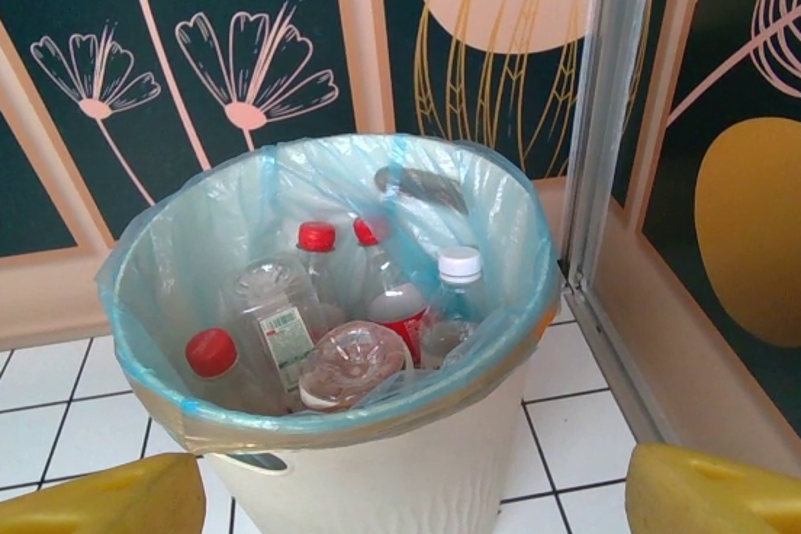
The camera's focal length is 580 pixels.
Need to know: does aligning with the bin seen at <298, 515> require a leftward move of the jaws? Yes
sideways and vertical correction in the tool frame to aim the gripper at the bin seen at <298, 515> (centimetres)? 6.1 centimetres left; 20.2 centimetres down
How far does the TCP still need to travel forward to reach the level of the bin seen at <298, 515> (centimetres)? 16.2 centimetres
